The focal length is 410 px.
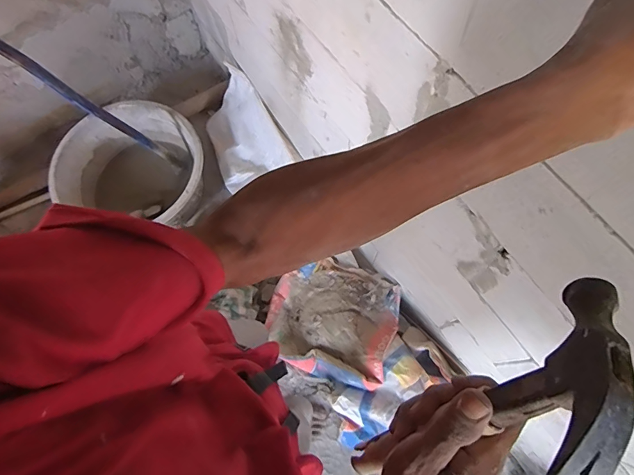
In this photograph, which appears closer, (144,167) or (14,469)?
(14,469)

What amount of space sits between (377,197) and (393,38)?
0.423 metres

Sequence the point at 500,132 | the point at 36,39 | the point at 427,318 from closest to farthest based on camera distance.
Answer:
the point at 500,132, the point at 427,318, the point at 36,39

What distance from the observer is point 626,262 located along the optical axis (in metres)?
0.449

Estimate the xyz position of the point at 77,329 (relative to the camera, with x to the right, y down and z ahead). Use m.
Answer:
(-0.118, 0.045, 0.199)

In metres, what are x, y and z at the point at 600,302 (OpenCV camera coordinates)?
(0.154, 0.035, 0.221)

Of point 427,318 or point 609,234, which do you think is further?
point 427,318

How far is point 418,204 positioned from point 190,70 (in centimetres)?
191.6

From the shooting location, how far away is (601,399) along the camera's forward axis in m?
0.186

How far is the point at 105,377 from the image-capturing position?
229 millimetres

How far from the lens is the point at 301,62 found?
0.931 m

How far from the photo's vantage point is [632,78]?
0.666 ft

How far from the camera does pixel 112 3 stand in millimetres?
1497

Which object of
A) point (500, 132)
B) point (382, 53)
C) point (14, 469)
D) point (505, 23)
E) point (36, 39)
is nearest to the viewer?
point (14, 469)

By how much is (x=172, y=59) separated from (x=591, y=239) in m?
1.834

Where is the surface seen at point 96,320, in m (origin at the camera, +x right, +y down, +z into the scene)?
(-0.113, 0.043, 0.208)

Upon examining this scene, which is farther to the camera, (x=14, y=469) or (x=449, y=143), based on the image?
(x=449, y=143)

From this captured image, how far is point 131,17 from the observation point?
1.583 m

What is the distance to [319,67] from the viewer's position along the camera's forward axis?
0.902m

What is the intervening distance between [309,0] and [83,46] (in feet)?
4.095

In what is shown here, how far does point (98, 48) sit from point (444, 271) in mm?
1552

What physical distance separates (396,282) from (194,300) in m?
1.097

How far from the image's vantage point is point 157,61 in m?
1.786
